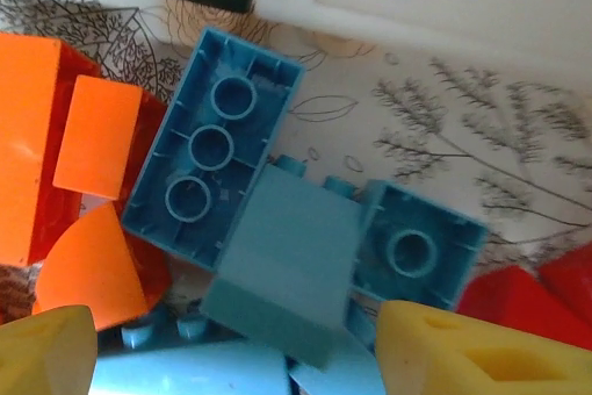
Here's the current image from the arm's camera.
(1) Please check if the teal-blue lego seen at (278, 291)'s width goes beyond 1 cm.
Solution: Yes.
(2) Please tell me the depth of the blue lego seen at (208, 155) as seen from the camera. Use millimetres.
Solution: 132 mm.
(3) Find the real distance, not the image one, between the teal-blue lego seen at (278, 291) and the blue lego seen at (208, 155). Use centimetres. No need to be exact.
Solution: 4 cm.
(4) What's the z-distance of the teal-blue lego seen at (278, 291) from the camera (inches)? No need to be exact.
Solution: 4 in.
